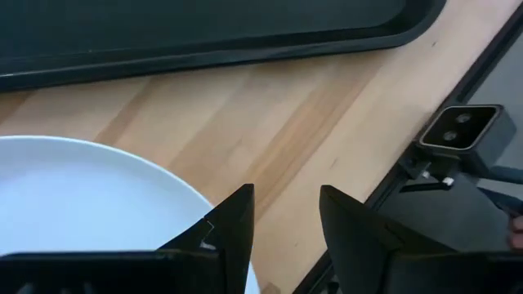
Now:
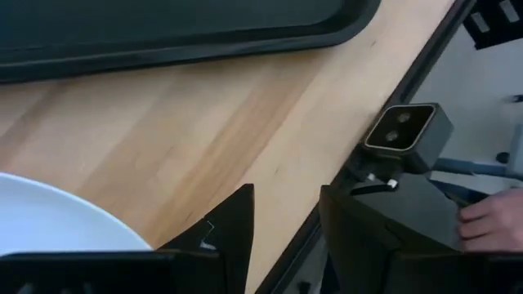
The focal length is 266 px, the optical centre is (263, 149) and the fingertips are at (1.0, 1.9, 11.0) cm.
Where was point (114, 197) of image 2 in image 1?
[194, 176]
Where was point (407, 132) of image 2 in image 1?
[466, 132]
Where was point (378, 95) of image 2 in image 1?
[435, 96]
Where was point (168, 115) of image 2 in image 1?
[241, 108]
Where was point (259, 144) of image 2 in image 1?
[319, 138]
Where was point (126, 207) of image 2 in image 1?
[204, 185]
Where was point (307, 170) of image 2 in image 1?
[361, 164]
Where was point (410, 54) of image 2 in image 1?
[472, 53]
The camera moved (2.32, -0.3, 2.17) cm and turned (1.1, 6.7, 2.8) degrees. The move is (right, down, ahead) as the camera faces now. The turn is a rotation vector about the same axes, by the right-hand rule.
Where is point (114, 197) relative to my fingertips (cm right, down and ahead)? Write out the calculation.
Same point in image 1: (194, 176)
Lens distortion: small
Corrected for the turn = (194, 176) rotated by (-1.1, -6.7, -2.8) degrees = (161, 187)
Disparity in x = 161 − 114 = 47 px
Pixels from centre = 161 − 263 = -102 px
Depth = (focal length × move right − pixels from centre × move ahead) ÷ disparity = (266 × 2.32 − (-102) × 2.17) ÷ 47 = (617.12 − (-221.34)) ÷ 47 = 838.46 ÷ 47 = 17.8 cm
Right of the camera ≈ -10.1 cm
Down from the camera ≈ 3.3 cm
Offset = (right, down, depth) − fingertips = (-10.1, 3.3, 17.8) − (1.0, 1.9, 11.0) = (-11.1, 1.4, 6.8) cm
Is that point where the fingertips would close? no
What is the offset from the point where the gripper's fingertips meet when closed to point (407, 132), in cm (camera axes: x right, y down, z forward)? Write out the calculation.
Same point in image 1: (466, 132)
Lens distortion: small, but the shift is too small to rely on once the turn is undone
Estimated depth ≈ 19.0 cm
Right of the camera = (x − centre x) × depth ÷ focal length = (407 − 263) × 19.0 ÷ 266 = 10.3 cm
Down from the camera = (y − centre y) × depth ÷ focal length = (132 − 149) × 19.0 ÷ 266 = -1.2 cm
Offset = (right, down, depth) − fingertips = (10.3, -1.2, 19.0) − (1.0, 1.9, 11.0) = (9.3, -3.1, 8.0) cm
Is that point where the fingertips would close? no
